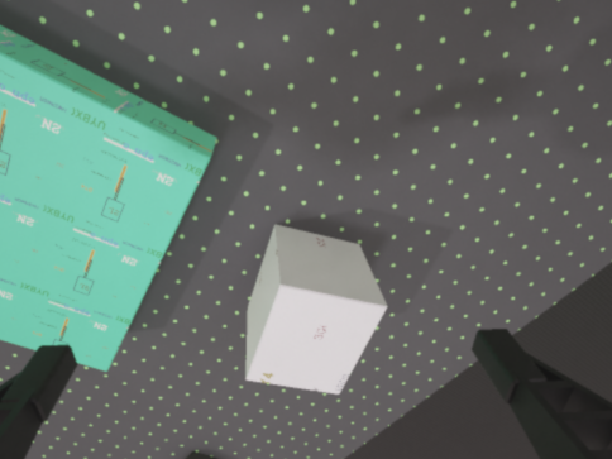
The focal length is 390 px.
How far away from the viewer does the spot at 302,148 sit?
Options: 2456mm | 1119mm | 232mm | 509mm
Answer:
232mm
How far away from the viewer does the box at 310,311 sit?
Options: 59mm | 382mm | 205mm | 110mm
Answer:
205mm
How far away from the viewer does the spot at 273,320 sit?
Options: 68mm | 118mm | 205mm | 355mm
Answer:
205mm
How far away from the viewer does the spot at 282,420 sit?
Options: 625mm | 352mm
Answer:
352mm
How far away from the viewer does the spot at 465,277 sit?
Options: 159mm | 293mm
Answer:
293mm
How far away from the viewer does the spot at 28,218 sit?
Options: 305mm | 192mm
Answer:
192mm
